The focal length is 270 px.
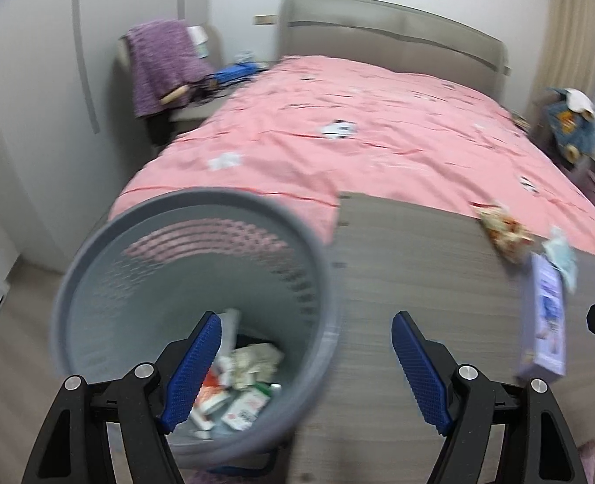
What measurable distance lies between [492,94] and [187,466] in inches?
104.90

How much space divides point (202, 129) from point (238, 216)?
54.2 centimetres

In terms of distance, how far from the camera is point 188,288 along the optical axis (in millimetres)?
340

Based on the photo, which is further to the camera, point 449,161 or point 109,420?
point 449,161

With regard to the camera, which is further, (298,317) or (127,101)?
(127,101)

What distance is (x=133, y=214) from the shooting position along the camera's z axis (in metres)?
0.26

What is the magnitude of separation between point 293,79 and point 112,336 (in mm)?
1247

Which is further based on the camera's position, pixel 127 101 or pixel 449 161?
pixel 127 101

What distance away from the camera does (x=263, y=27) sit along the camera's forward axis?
5.720 ft

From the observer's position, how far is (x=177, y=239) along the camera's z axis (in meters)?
0.31

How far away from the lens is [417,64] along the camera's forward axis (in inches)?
63.60

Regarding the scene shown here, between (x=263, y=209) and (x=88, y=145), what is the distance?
1248 millimetres

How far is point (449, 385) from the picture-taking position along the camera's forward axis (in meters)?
0.06

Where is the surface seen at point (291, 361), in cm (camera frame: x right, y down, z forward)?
(-1.0, 17.8, 37.7)

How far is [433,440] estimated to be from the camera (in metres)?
0.14

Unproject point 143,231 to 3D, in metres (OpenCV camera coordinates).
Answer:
(-0.176, -0.014, 0.274)

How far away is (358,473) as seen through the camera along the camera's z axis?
126 mm

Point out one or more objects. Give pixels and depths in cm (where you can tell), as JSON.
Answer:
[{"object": "pale blue tissue", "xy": [562, 258]}, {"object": "pink cover", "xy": [349, 128], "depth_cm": 62.9}, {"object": "grey wood table", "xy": [414, 282], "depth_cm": 23.7}, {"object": "purple throw", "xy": [159, 67], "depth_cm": 84.7}, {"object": "purple box", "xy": [545, 325]}, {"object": "white wardrobe", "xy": [32, 84]}]
